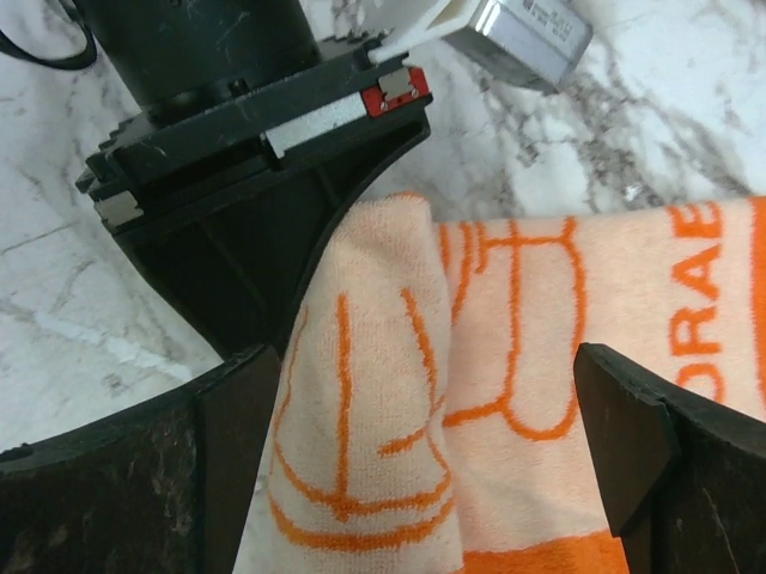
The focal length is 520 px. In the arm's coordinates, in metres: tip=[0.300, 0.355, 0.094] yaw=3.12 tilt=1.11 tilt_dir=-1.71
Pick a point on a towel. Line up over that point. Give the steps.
Towel: pixel (427, 463)
Where the gripper would land: (409, 363)
Error right in the picture ≈ 0.008 m
Error up in the picture ≈ -0.034 m
Picture right, in the arm's axes = (cos(yaw), sin(yaw)) = (cos(3.12), sin(3.12)) = (-1.000, 0.022)
Picture up, in the arm's axes = (-sin(yaw), cos(yaw)) = (-0.022, -1.000)
Move = error right × picture right + error up × picture up = 0.008 × (-1.000, 0.022) + (-0.034) × (-0.022, -1.000) = (-0.007, 0.034) m
Target = tip + move = (0.300, 0.355) + (-0.007, 0.034) = (0.293, 0.389) m
Length of the move = √((-0.007)² + 0.034²) = 0.035 m
Lined up before the move (within 0.02 m)? 0.035 ≥ 0.02, so no
